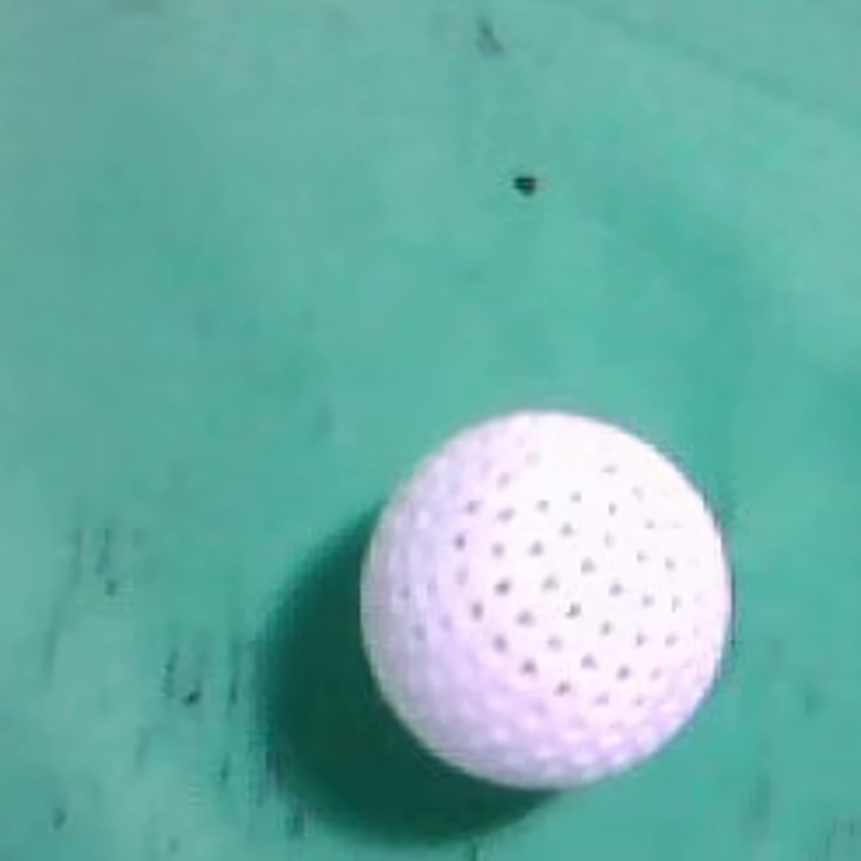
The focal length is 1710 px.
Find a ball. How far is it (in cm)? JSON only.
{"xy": [547, 600], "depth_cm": 17.5}
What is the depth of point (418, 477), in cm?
18.5
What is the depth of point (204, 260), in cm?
20.8
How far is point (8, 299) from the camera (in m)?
0.207
